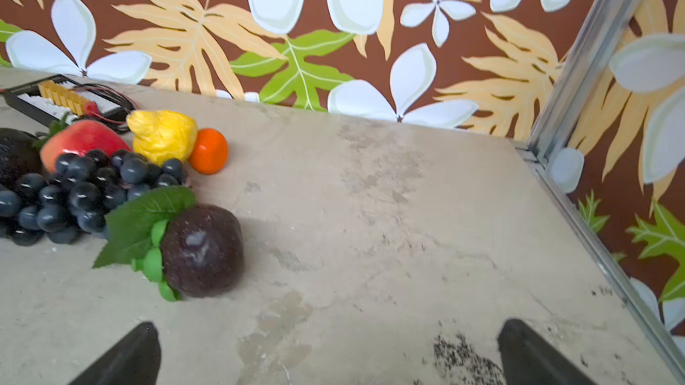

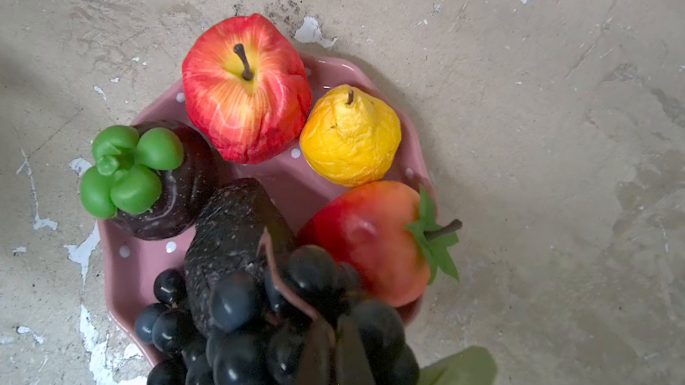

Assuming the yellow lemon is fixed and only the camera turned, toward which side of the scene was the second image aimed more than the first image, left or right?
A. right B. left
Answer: B
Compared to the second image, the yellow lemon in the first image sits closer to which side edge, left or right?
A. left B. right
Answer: A
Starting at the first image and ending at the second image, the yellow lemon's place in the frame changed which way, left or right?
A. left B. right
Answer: B
